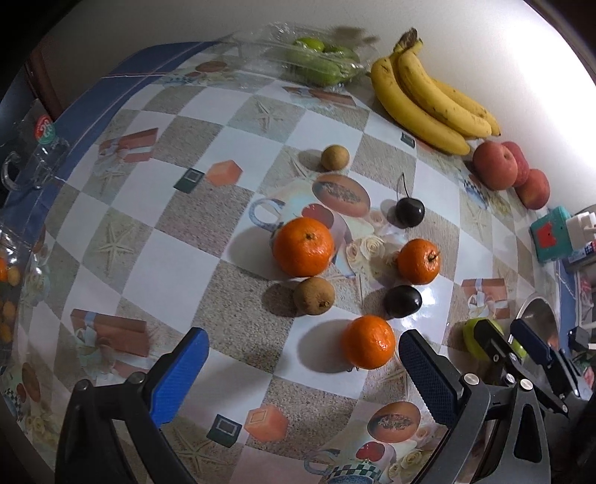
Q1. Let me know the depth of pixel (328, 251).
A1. 14.5 centimetres.

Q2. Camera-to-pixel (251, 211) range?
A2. 17.5 centimetres.

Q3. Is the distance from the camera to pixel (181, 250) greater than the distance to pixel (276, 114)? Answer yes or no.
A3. No.

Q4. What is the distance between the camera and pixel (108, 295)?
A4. 13.7 centimetres.

